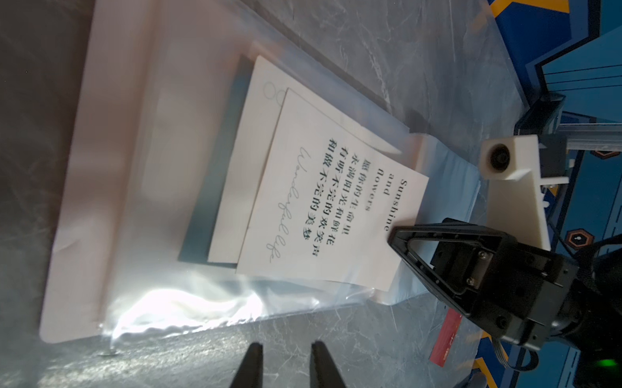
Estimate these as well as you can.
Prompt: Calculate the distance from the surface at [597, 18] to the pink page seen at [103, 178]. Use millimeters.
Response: 553mm

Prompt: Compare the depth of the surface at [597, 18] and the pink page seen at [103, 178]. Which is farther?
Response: The surface at [597, 18]

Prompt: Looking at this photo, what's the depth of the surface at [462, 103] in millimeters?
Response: 328mm

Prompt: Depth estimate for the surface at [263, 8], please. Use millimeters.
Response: 135mm

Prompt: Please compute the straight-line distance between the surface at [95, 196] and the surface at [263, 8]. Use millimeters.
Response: 113mm

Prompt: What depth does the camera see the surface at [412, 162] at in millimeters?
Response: 232mm

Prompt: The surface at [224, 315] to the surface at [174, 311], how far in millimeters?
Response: 29mm

